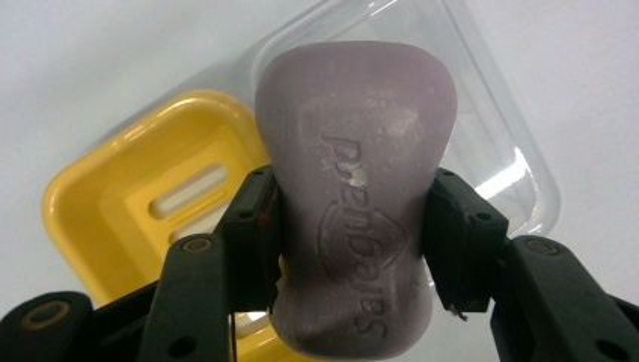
Figure out whether the surface at x=252, y=122 or the surface at x=186, y=189 is nearer the camera. -> The surface at x=252, y=122.
Figure out whether the surface at x=449, y=195 or the white table sheet at x=91, y=68 is nearer the camera. -> The surface at x=449, y=195.
Guess how far the surface at x=464, y=14 is from the lens. I need it in centimeters. -> 14 cm.
What's the depth of the surface at x=480, y=165 in this frame? I need it in centimeters. -> 15 cm.
What's the depth of the surface at x=404, y=26 in this frame? I need it in centimeters. -> 15 cm.
